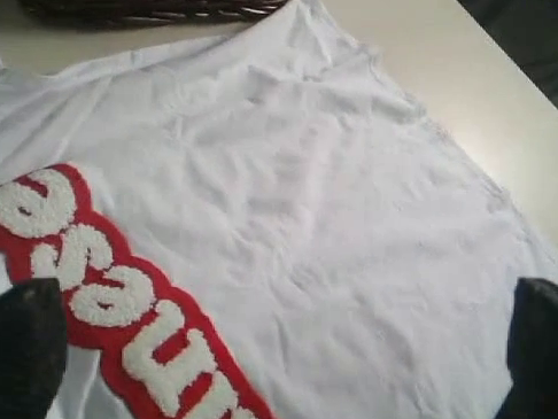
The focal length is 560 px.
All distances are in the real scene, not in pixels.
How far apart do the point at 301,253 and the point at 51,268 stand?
0.17 metres

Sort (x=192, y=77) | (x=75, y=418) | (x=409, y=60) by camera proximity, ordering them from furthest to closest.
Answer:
1. (x=409, y=60)
2. (x=192, y=77)
3. (x=75, y=418)

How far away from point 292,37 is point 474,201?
250 mm

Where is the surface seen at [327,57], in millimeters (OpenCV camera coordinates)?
(51, -158, 580)

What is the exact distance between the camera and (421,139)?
23.07 inches

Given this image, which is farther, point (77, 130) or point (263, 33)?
point (263, 33)

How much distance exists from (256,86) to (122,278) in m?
0.23

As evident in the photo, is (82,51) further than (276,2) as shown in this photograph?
No

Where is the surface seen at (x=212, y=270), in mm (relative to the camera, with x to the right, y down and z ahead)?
(-42, 39, 365)

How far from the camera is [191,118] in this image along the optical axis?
1.398 feet

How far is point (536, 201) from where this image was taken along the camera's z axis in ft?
2.16

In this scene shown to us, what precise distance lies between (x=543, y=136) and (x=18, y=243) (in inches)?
27.34

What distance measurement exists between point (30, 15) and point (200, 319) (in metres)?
0.26

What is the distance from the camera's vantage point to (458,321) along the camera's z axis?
46.1 centimetres

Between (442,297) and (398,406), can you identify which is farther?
(442,297)

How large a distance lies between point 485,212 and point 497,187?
5.4 cm

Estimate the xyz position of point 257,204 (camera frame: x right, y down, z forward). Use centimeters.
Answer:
(-1.6, -0.3, 41.8)

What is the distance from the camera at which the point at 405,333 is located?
42.0 cm

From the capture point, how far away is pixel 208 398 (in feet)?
1.05

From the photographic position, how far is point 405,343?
0.41m

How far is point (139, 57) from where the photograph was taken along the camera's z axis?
1.392ft

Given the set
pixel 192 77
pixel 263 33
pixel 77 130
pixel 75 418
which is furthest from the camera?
pixel 263 33

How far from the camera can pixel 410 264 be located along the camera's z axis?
46.6cm
